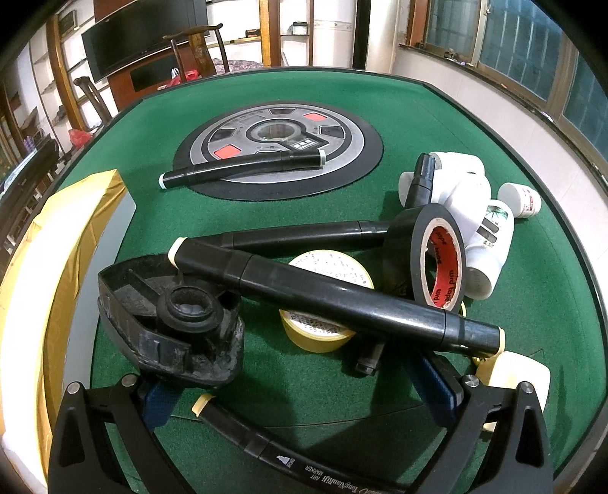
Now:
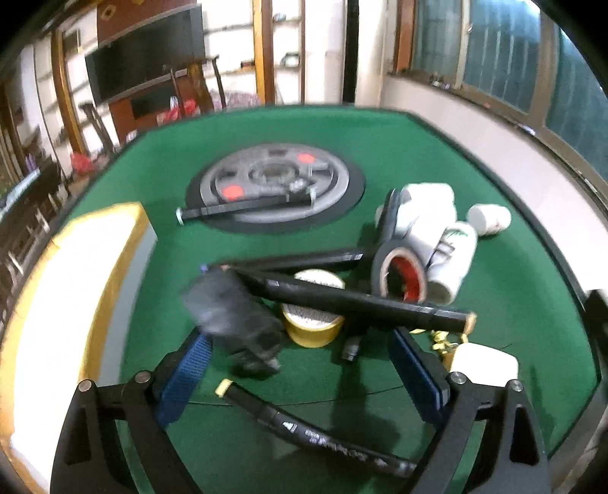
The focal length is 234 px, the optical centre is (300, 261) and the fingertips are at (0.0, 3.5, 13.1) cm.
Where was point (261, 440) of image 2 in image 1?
[251, 468]
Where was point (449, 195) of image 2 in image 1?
[481, 169]
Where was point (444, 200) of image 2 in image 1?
[478, 173]
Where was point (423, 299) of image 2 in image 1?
[459, 289]
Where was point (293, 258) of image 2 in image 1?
[297, 231]
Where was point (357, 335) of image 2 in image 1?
[374, 344]
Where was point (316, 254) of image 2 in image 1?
[326, 226]
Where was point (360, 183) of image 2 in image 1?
[378, 146]
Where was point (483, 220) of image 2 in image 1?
[517, 200]
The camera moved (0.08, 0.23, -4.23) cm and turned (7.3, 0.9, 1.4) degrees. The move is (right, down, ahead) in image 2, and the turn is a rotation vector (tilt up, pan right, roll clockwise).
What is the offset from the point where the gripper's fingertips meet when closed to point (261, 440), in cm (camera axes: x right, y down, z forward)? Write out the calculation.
Same point in image 1: (251, 468)
Lens distortion: too large to triangulate
Estimated depth ≈ 10.6 cm
Right of the camera ≈ -2.3 cm
Down from the camera ≈ 10.5 cm
From the fingertips = (right, down, depth) − fingertips = (-2.3, 10.5, 10.6) − (0.0, 3.5, 13.1) = (-2.3, 7.0, -2.5) cm
Between the fingers? no
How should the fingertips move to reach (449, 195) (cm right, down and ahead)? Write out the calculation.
Same point in image 1: (481, 169)
Lens distortion: too large to triangulate
Estimated depth ≈ 21.6 cm
Right of the camera ≈ 16.8 cm
Down from the camera ≈ -7.4 cm
From the fingertips = (right, down, depth) − fingertips = (16.8, -7.4, 21.6) − (0.0, 3.5, 13.1) = (16.8, -10.9, 8.5) cm
Between the fingers? no
